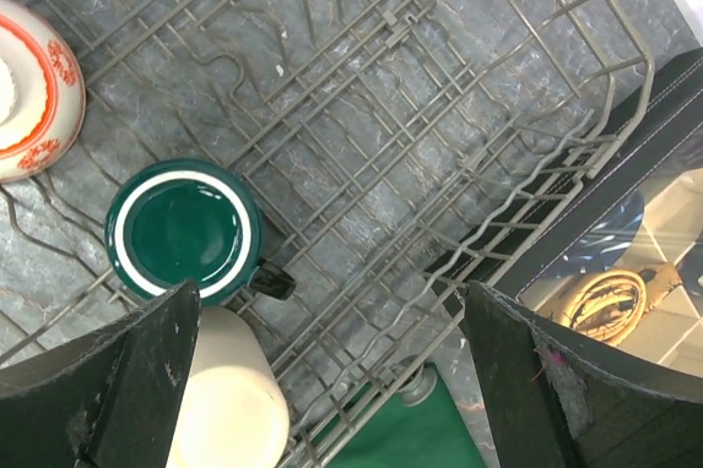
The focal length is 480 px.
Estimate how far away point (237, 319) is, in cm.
32.6
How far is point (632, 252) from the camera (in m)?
0.365
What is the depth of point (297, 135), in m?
0.357
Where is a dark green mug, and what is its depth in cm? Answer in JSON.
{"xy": [183, 221], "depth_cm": 25.2}
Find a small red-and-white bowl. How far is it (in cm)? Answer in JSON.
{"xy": [16, 101], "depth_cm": 25.2}
